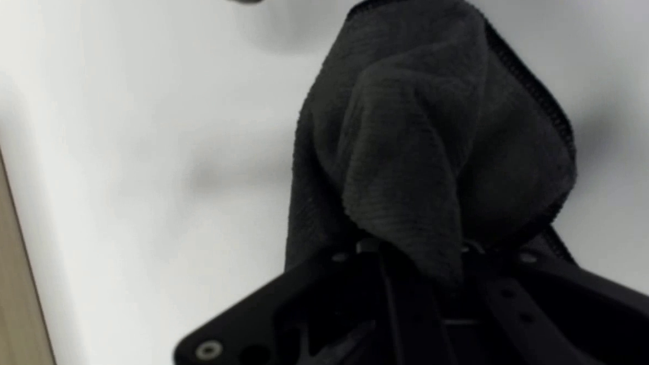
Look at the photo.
Need to know the nearer one: the bunched dark grey cloth towel at <414, 141> or the surface at <546, 325>.

The surface at <546, 325>.

What depth does the camera see the surface at <530, 148> at?

13.5 cm.

the depth at the surface at <36, 12>?

17.7 cm.

